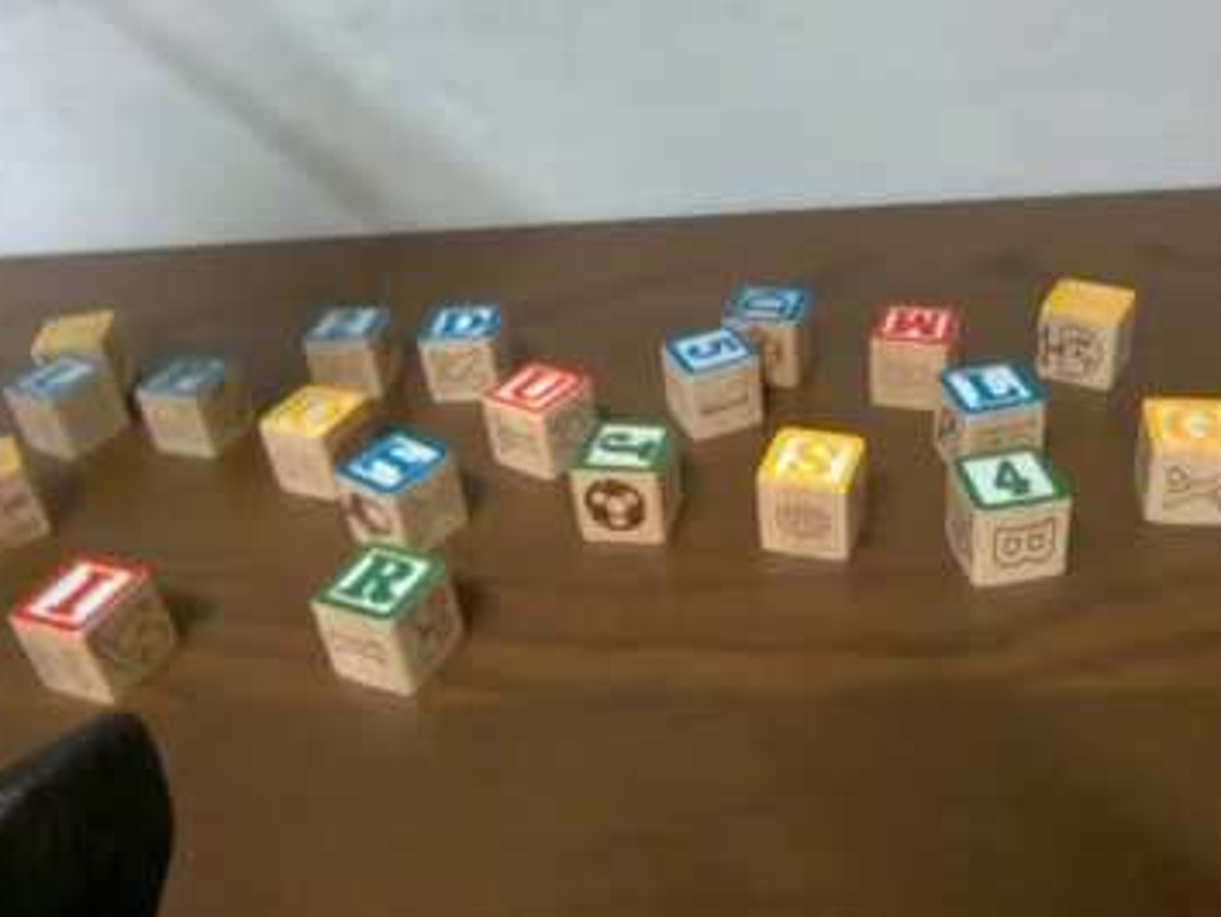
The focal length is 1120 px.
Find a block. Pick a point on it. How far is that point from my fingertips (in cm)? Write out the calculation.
Where the fingertips would meet: pixel (707, 802), depth ~ 9.5 cm
Block: pixel (94, 632), depth ~ 32.7 cm
Forward = object depth - fingertip depth = 32.7 - 9.5 = 23.2 cm
Right of the fingertips ~ -18.1 cm
Down from the fingertips ~ 3.6 cm
Straight-line distance = sqrt(forward**2 + right**2 + down**2) = sqrt(23.2**2 + (-18.1)**2 + 3.6**2) = 29.6 cm
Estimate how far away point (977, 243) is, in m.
0.559
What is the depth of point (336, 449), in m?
0.411
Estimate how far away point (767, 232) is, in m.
0.593
